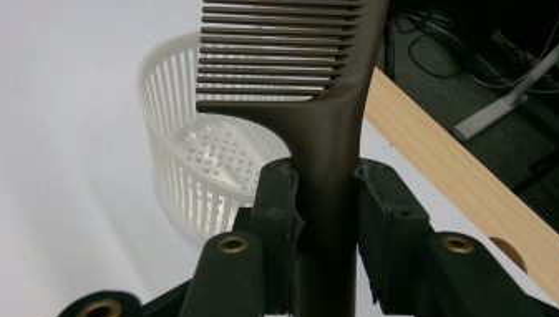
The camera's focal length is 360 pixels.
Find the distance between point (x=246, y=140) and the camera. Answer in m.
0.310 meters
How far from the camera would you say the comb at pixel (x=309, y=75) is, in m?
0.080 meters
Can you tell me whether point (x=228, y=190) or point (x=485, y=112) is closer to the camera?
Point (x=228, y=190)
